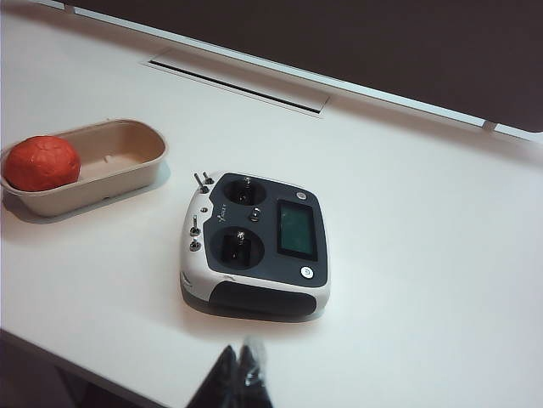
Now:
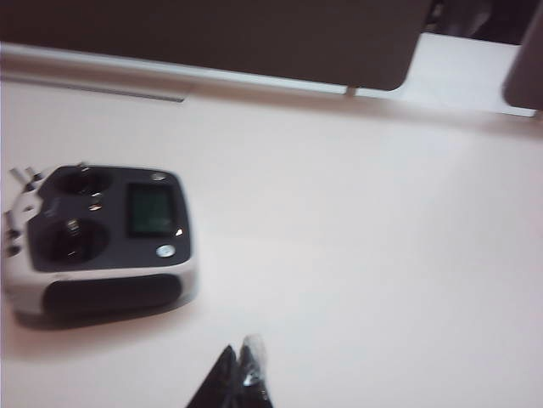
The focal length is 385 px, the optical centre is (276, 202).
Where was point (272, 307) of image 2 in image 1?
[388, 343]
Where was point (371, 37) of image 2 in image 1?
[526, 76]
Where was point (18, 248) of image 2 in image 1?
[197, 245]
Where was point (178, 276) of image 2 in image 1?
[316, 298]
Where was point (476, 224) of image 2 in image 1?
out of view
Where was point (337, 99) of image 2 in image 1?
[474, 132]
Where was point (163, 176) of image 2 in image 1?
[304, 196]
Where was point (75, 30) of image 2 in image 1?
[236, 30]
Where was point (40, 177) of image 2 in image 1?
[211, 181]
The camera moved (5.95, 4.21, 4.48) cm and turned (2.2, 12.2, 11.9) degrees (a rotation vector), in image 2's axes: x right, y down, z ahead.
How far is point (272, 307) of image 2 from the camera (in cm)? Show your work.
Match in image 1: (388, 343)
Lens distortion: small
Without the rotation = (388, 343) rotated by (-2.2, -12.2, -11.9) degrees = (331, 336)
Disparity in x = 331 - 272 = 59 px
Pixels from centre = 331 - 276 = 55 px
Depth = (focal length * move right - pixels from centre * move ahead) / disparity = (385 * 5.95 - 55 * 4.48) / 59 = (2290.75 - 246.4) / 59 = 2044.35 / 59 = 34.6 cm
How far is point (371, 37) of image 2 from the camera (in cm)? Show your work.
Match in image 1: (526, 76)
Lens distortion: small
Without the rotation = (526, 76) rotated by (-2.2, -12.2, -11.9) degrees = (395, 68)
Disparity in y = 68 - 37 = 31 px
Pixels from centre = 68 - 202 = -134 px
Depth = (focal length * move down - pixels from centre * move ahead) / disparity = (385 * 4.21 - (-134) * 4.48) / 31 = (1620.85 - (-600.32)) / 31 = 2221.17 / 31 = 71.7 cm
